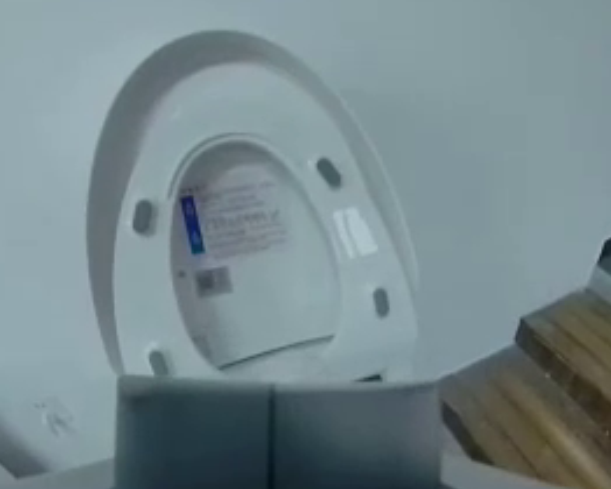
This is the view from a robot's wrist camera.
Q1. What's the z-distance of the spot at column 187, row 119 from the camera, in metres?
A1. 0.397 metres

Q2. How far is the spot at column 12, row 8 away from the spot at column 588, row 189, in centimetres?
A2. 127.9 centimetres

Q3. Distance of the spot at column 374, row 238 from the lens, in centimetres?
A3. 44.6 centimetres

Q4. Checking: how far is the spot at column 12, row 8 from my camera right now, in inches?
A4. 12.9 inches

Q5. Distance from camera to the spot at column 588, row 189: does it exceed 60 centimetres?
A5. Yes

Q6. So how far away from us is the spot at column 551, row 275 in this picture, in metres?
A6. 0.954 metres

